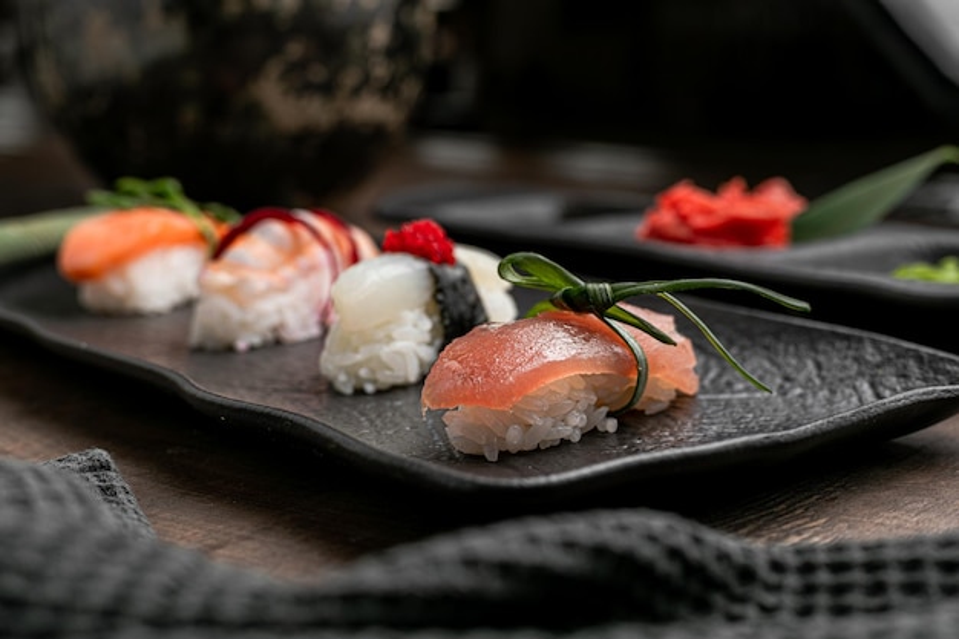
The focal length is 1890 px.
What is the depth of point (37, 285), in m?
0.579
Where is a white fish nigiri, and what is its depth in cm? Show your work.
Position in the image: (406, 316)
Edges: (320, 362), (497, 264)
Apparent size = sqrt((497 - 320)**2 + (362 - 264)**2) = 202 px
Actual size ~ 4.8 cm
Depth = focal length * actual size / apparent size = 1890 * 4.8 / 202 = 44.9 cm
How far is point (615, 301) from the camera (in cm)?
40.5
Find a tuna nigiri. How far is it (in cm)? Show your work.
Position in the image: (569, 360)
Edges: (422, 406), (805, 302)
Apparent size = sqrt((805 - 422)**2 + (406 - 302)**2) = 397 px
Actual size ~ 8.3 cm
Depth = focal length * actual size / apparent size = 1890 * 8.3 / 397 = 39.5 cm
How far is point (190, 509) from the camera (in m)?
0.379
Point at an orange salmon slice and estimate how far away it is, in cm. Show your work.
Position in the image: (550, 357)
Edges: (428, 376), (691, 345)
Apparent size = sqrt((691 - 428)**2 + (376 - 345)**2) = 265 px
Actual size ~ 5.5 cm
Depth = focal length * actual size / apparent size = 1890 * 5.5 / 265 = 39.2 cm
